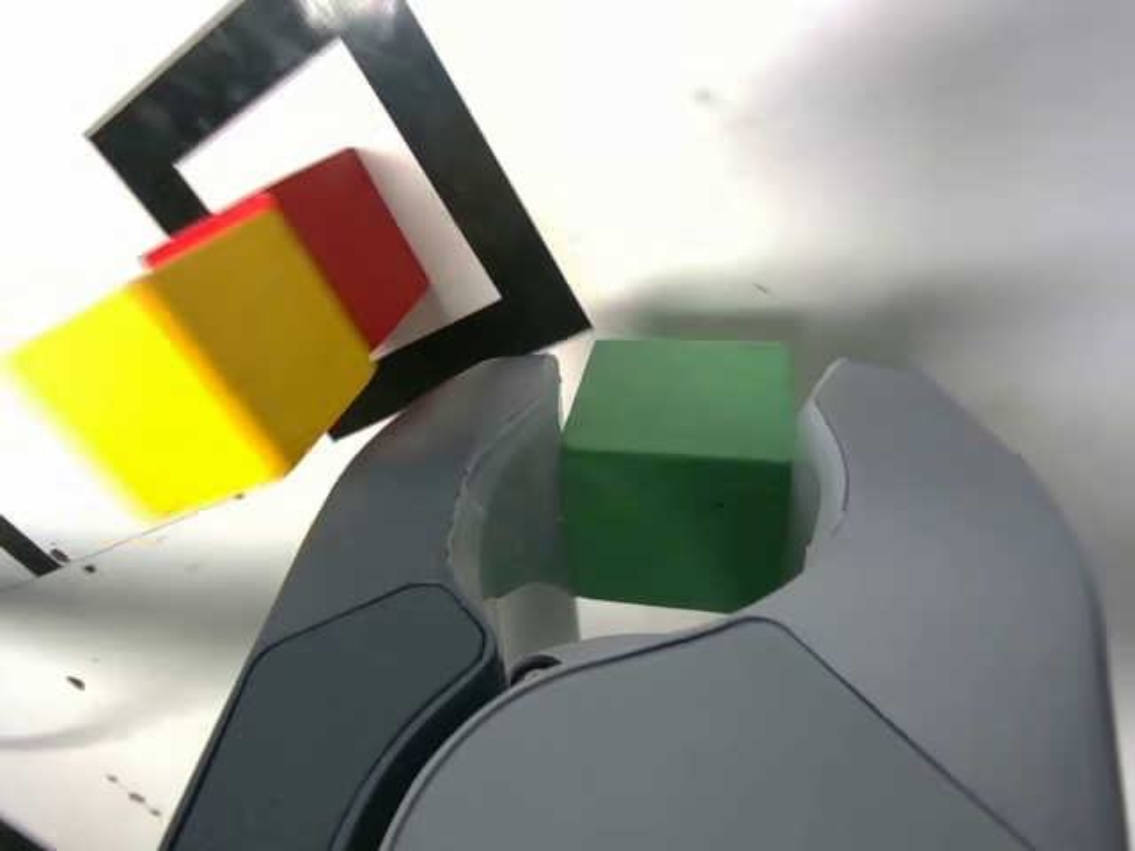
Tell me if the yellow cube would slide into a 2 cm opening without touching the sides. No.
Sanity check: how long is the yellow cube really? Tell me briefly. The physical length of the yellow cube comes to roughly 5.4 cm.
